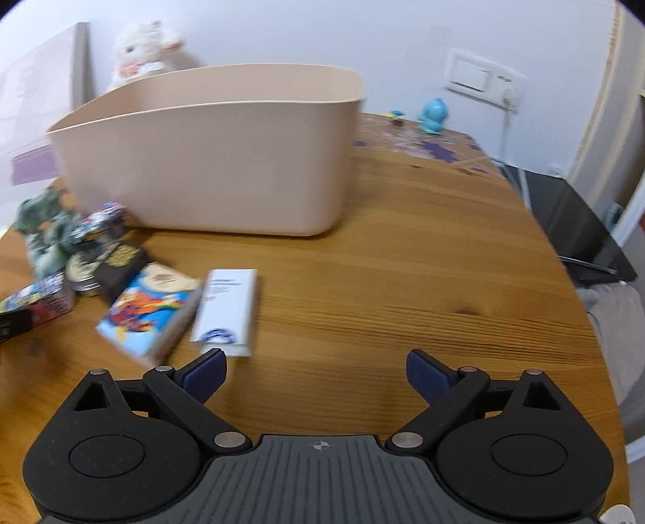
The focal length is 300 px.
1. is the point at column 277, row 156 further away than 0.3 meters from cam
no
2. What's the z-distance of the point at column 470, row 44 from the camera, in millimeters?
I'd estimate 392 millimeters.
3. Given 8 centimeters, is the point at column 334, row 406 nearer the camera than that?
no
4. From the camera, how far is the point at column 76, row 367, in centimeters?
About 15.5 centimeters from the camera.
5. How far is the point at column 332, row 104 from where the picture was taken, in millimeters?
The depth is 158 millimeters.
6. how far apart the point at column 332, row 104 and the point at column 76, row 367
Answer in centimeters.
They're about 24.8 centimeters apart.
